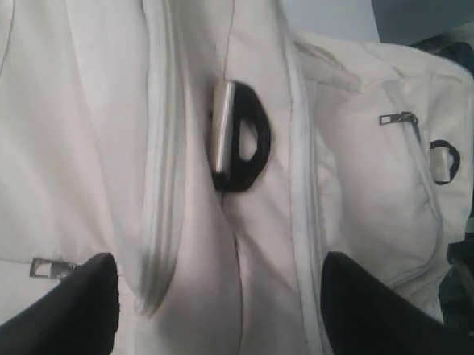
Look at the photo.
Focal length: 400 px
The side of the gripper that the grey zip slider seen at (403, 117) is on is the right.
Centering the tool tip on the bag seen at (91, 164) calls for a sideways translation of 0.079 m left.
